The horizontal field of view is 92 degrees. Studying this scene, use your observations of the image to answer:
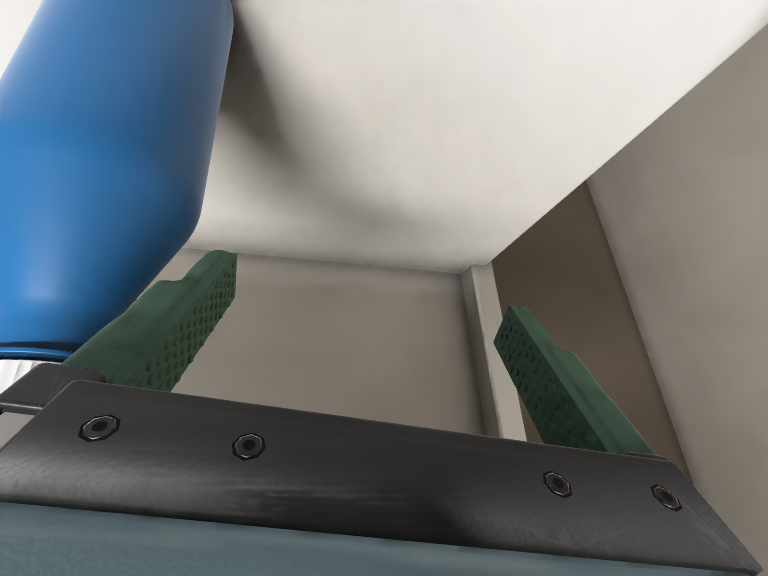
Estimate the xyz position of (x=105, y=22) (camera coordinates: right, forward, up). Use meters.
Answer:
(-0.102, 0.135, 0.097)

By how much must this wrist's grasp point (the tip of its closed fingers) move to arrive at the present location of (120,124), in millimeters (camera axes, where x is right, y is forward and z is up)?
(-84, -29, 60)

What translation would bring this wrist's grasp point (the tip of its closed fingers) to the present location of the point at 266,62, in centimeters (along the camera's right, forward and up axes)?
(-7.2, 8.5, 15.1)

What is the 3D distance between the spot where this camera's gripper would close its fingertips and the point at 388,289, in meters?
0.34

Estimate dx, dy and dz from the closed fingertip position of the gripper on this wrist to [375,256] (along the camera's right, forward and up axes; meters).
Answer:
(-0.007, 0.327, 0.046)

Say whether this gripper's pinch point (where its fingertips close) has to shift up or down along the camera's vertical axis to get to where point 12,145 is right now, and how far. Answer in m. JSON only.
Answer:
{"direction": "up", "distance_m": 0.048}

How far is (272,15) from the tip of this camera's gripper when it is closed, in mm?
183

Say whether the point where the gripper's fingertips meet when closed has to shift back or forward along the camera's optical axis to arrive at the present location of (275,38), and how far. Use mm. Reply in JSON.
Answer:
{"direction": "forward", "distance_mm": 72}

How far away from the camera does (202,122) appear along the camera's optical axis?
15.8 centimetres

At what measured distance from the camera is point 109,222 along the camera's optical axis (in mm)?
120

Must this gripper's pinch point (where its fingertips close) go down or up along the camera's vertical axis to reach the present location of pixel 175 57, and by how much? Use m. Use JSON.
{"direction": "up", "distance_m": 0.099}

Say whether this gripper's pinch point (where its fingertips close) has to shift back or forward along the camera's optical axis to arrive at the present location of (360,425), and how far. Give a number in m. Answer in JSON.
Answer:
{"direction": "back", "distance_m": 0.089}

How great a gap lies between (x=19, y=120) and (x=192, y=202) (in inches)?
2.05

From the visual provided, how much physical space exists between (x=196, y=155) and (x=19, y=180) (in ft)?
0.18

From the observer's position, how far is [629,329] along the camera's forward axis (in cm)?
135.2

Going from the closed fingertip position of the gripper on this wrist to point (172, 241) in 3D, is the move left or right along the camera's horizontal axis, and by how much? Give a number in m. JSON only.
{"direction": "left", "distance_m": 0.079}

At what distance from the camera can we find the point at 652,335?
4.321 ft

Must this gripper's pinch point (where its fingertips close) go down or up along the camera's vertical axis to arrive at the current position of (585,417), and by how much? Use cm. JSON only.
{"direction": "down", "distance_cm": 3.0}

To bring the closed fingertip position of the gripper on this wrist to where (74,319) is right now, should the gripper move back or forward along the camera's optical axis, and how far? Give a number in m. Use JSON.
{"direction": "back", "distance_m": 0.037}

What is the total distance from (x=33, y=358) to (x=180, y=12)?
0.15 metres
